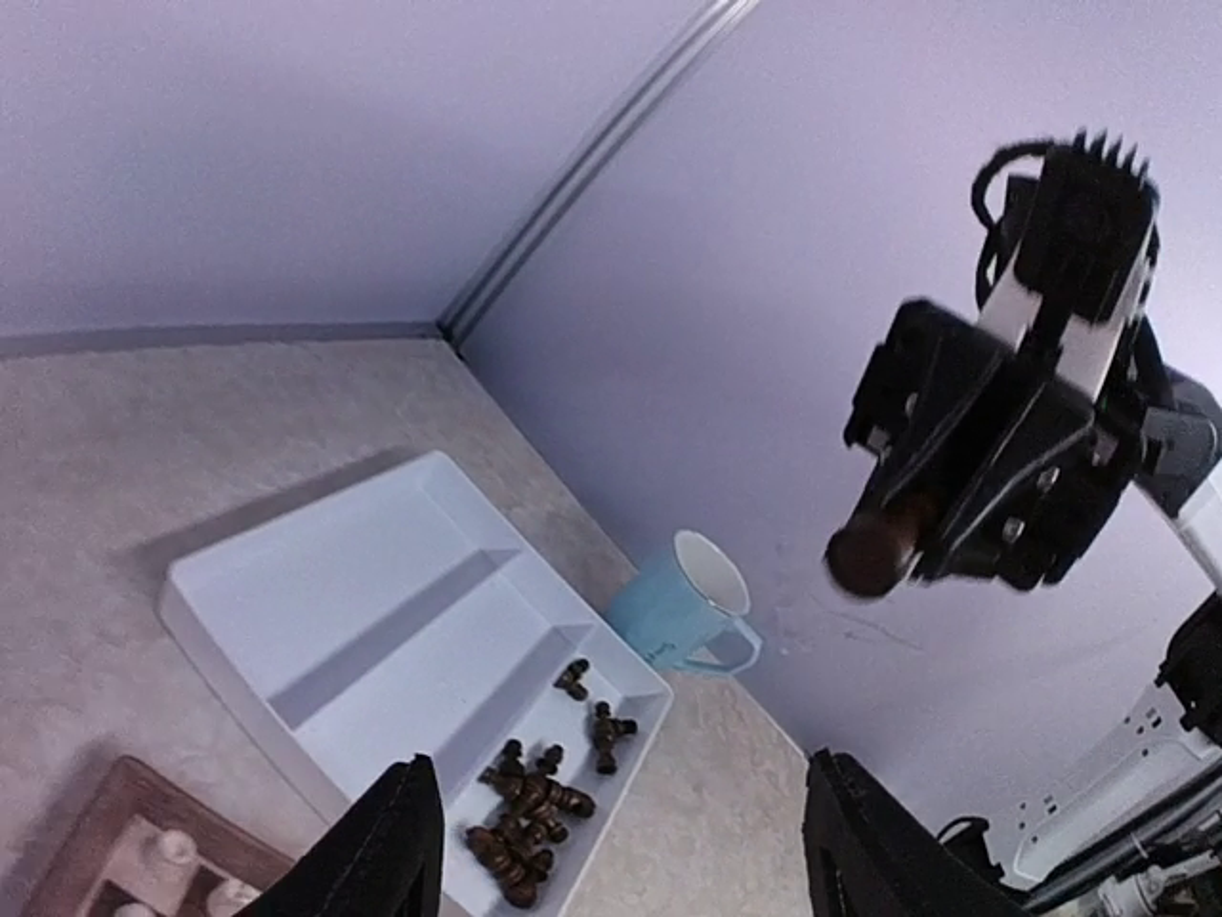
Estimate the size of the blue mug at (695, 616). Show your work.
Physical span ~ 10.3 cm
Opposite edges: (650, 662), (739, 573)
Span in the image = sqrt((739 - 650)**2 + (662 - 573)**2) = 126 px
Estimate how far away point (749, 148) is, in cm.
63.6
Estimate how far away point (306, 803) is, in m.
0.28
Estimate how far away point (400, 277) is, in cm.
65.8
